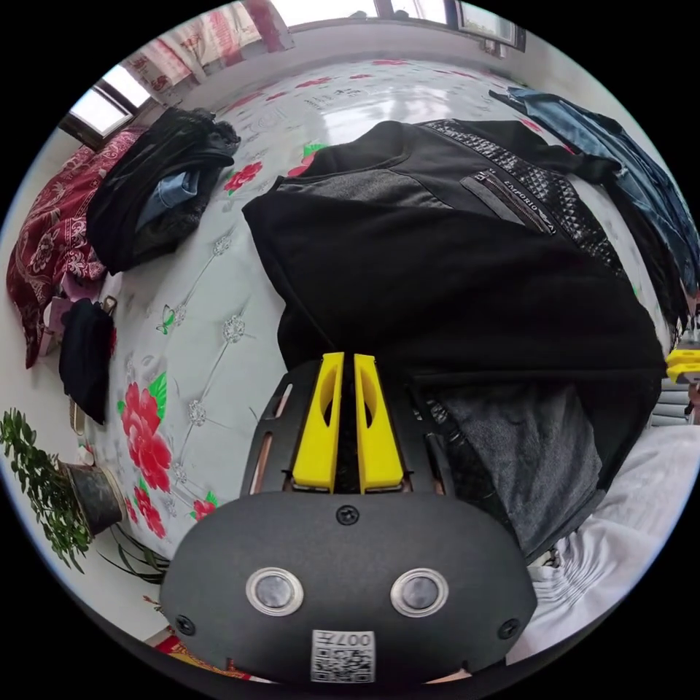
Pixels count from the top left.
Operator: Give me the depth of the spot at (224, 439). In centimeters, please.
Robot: The depth is 20 cm.
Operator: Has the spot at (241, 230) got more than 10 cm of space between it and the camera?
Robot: yes
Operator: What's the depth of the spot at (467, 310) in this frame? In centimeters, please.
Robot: About 15 cm.
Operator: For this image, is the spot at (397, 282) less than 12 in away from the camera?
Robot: yes
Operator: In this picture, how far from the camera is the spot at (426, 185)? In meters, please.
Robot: 0.18 m, roughly.
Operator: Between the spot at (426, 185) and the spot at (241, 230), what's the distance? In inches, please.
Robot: They're about 10 in apart.
